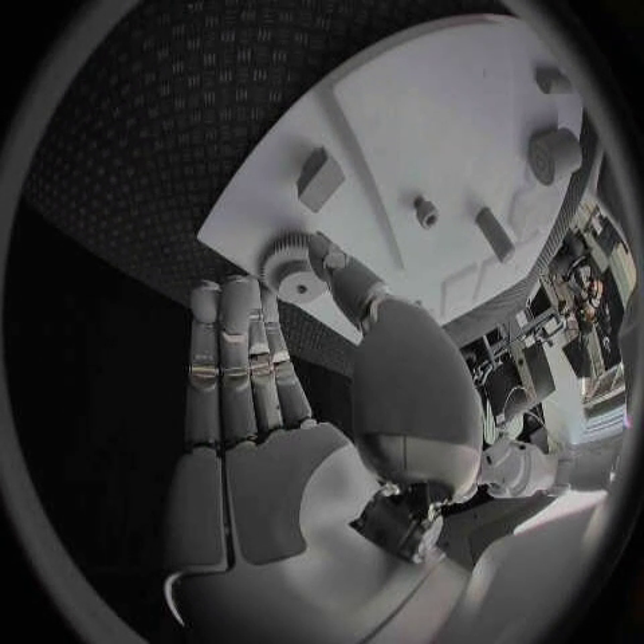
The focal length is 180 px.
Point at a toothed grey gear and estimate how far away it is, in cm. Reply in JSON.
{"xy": [287, 269], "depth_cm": 13.1}
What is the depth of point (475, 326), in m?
0.404
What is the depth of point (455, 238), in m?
0.125
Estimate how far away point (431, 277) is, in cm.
18.9
